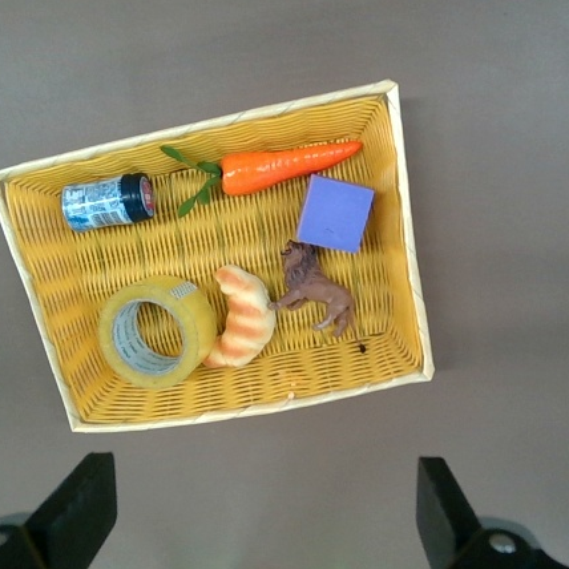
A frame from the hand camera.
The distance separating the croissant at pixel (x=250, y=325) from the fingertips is 376 millimeters.
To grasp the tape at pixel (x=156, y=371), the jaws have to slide left.
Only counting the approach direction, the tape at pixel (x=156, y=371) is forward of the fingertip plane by 366 millimeters.
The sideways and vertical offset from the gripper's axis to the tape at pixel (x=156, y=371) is 141 millimeters to the left and 77 millimeters down.
